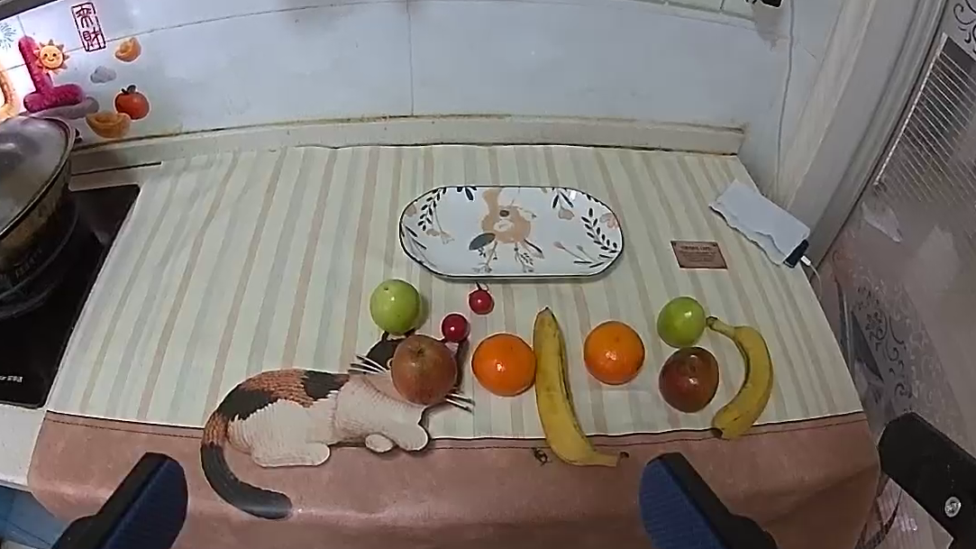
To bring the phone to the patterned oval plate near (511, 245), should the robot move it toward the left or the right side of the image?
Left.

Keeping the patterned oval plate near (511, 245) where it is, which way must the dark red apple near (687, 379) be moved to reach it, right or left?
Left.

If the robot picked up the green apple near (396, 304), would it need to carry it left or right to reach the dark red apple near (687, 379)?
Right.

in this photo, which way does the phone have to slide to end up at the banana: right or left?
Left.

Which is it in the photo: is the phone up or down from the banana?
Up.

